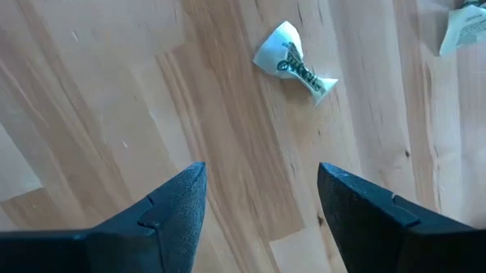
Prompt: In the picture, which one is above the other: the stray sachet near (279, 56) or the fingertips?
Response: The stray sachet near (279, 56).

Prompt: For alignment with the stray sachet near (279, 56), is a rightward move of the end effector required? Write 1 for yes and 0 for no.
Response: 1

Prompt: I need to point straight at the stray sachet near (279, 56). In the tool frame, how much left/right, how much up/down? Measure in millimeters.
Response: Right: 15 mm / up: 38 mm.

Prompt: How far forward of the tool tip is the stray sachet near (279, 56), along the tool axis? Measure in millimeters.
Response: 82 mm.

